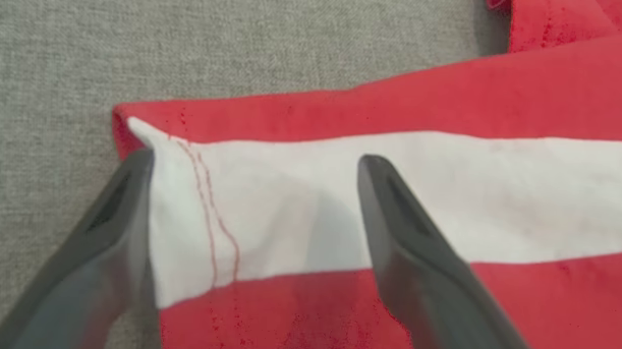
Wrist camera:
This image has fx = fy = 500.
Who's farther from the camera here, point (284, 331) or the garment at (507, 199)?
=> I'd go with the garment at (507, 199).
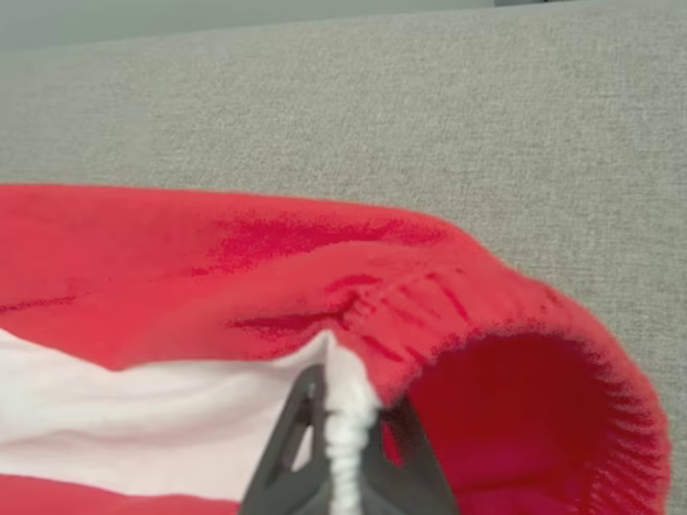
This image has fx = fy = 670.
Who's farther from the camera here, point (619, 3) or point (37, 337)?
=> I'd go with point (619, 3).
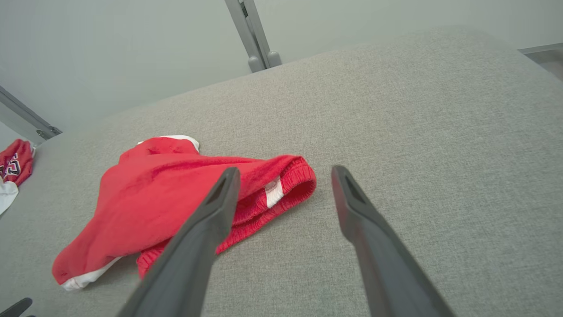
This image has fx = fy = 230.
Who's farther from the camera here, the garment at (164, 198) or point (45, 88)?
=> I'd go with point (45, 88).
